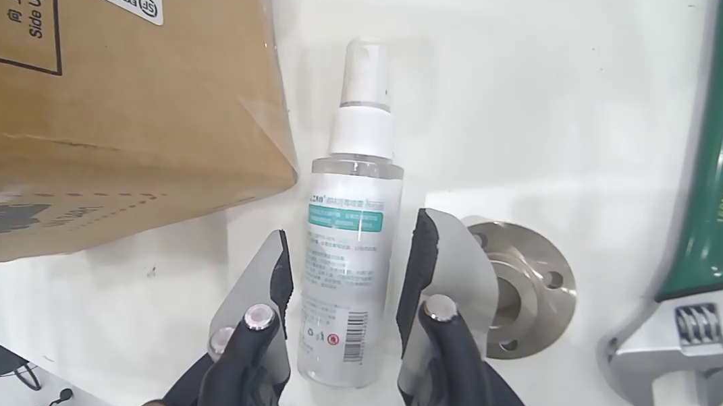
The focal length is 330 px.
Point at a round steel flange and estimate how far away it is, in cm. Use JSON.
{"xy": [528, 300], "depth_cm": 11.0}
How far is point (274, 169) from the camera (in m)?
0.155
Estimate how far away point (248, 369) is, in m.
0.072
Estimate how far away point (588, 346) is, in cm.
11.8
